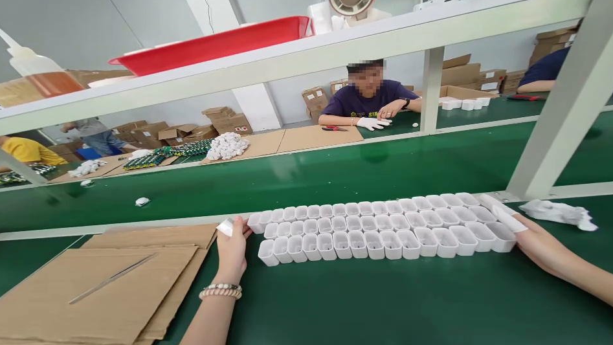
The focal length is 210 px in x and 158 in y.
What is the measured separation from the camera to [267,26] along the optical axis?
0.28m

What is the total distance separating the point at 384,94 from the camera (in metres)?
1.08

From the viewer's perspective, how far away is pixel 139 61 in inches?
11.94

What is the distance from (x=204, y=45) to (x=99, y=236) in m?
0.74

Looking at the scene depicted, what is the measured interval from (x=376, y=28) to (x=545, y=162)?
41.2 cm

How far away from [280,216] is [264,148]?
0.60 metres

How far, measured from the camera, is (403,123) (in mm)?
928

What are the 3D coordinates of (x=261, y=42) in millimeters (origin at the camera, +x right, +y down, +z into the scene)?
(-70, -270, 291)

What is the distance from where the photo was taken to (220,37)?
0.918 ft

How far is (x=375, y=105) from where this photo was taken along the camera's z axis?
1.13 metres

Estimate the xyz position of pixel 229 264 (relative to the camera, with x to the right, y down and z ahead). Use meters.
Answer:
(-0.132, 0.208, 0.379)

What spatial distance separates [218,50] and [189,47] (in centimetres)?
4.3

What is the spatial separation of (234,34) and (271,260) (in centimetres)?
50.7

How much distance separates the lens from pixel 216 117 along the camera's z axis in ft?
11.80

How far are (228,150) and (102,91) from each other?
62.4 cm

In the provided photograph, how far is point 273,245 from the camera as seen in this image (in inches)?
16.27

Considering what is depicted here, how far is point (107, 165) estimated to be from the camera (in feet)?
4.25

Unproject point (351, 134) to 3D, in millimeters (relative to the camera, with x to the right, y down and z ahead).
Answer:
(208, -238, 940)
